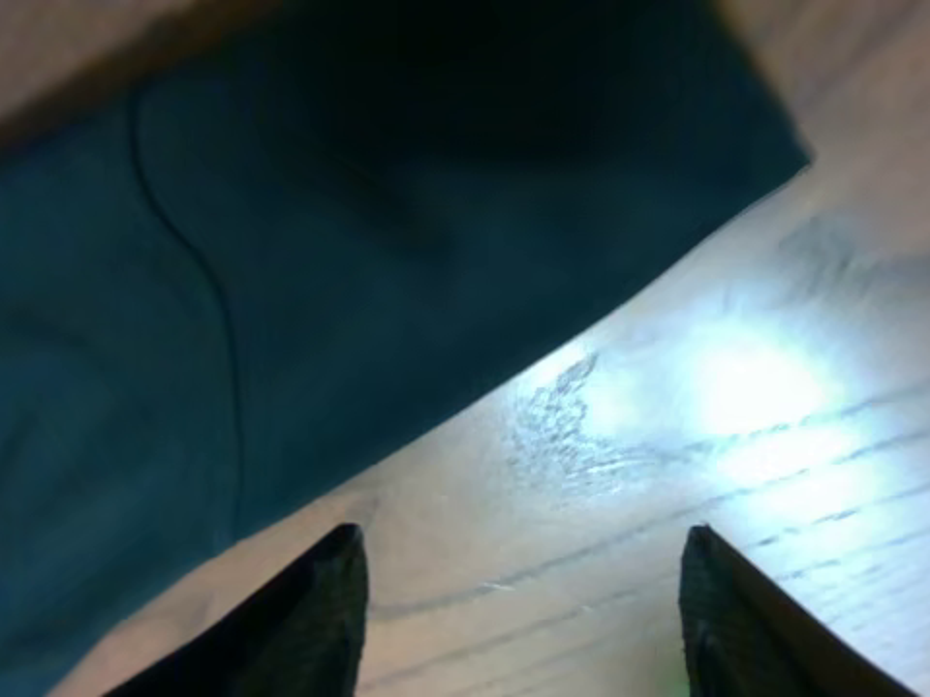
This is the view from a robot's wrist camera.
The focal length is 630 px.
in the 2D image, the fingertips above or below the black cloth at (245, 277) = below
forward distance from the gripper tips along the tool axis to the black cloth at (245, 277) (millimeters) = 67
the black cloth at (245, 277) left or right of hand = left
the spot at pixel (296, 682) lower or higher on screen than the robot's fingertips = lower
